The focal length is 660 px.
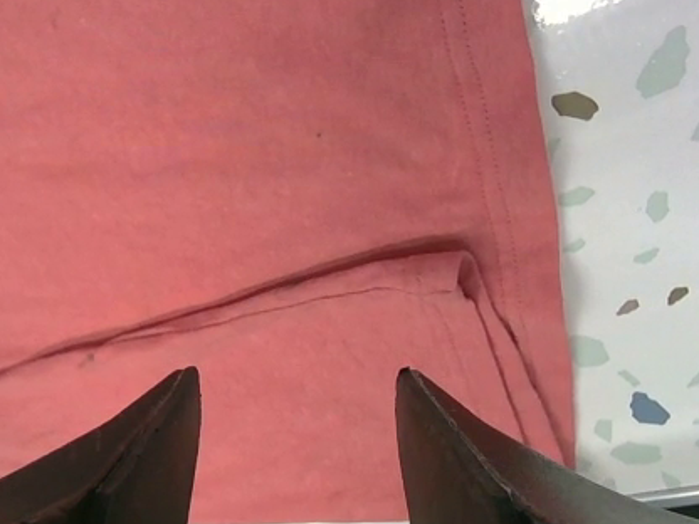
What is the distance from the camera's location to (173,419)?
114mm

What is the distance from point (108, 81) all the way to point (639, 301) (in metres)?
0.205

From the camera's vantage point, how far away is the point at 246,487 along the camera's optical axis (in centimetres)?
35.5

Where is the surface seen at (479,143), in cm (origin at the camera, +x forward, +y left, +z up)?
(21.8, -4.1, 3.8)

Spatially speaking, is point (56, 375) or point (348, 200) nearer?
point (348, 200)

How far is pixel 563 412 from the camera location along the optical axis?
0.283 m

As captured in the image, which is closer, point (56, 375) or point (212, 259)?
point (212, 259)

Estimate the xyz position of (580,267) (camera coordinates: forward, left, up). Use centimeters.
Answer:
(24.2, -8.2, -0.2)

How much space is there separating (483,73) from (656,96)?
51 millimetres

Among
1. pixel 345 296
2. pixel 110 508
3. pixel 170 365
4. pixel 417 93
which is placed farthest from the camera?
pixel 170 365

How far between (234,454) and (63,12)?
0.223 m

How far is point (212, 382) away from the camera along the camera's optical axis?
307 millimetres

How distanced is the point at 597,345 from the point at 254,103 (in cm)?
15.8

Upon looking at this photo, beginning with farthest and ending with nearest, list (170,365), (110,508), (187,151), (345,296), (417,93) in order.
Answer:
(170,365)
(345,296)
(187,151)
(417,93)
(110,508)

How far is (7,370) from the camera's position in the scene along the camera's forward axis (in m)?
0.328

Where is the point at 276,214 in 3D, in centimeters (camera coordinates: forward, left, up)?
(24.6, 2.7, 1.8)

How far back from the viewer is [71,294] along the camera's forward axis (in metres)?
0.291

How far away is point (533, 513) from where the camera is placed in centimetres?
6.9

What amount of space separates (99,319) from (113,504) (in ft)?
0.775

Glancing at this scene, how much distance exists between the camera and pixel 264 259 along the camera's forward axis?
25.9 centimetres

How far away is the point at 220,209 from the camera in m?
0.249

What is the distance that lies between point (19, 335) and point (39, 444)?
3.47 inches

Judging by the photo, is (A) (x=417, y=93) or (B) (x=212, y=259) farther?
(B) (x=212, y=259)
